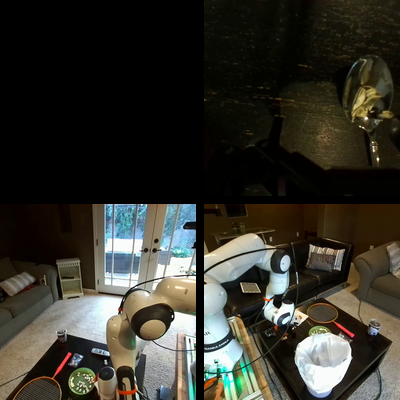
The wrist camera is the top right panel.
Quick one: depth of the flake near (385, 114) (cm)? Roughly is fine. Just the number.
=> 16
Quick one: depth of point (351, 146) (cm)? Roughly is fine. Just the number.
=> 19
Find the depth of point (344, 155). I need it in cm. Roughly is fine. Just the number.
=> 19
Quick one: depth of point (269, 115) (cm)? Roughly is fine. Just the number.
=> 18
